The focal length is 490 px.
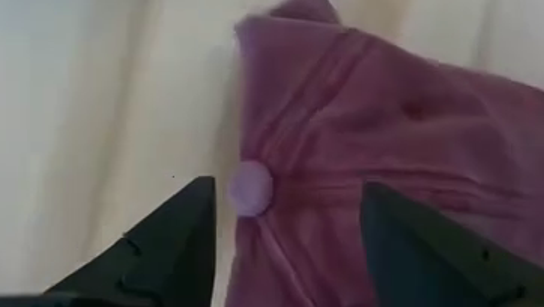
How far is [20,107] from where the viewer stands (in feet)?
0.847

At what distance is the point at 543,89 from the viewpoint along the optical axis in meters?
0.279

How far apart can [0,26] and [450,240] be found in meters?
0.261

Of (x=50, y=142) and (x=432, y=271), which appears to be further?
(x=50, y=142)

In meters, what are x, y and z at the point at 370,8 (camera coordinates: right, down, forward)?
(0.055, -0.081, 0.268)

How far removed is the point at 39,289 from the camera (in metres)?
0.268

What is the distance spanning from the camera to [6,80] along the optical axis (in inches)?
10.09

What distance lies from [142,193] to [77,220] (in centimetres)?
3.9

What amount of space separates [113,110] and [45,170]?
0.050 metres

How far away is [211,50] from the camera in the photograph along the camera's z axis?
0.264 meters

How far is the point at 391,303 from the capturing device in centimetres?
9.5

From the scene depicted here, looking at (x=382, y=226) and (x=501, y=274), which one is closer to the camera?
(x=501, y=274)

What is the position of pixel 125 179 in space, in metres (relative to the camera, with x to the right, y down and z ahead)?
(-0.081, 0.014, 0.267)

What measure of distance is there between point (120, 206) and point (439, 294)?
22.1cm

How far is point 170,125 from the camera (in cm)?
26.6

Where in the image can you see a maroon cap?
[426, 155]

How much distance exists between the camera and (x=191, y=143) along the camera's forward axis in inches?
10.55
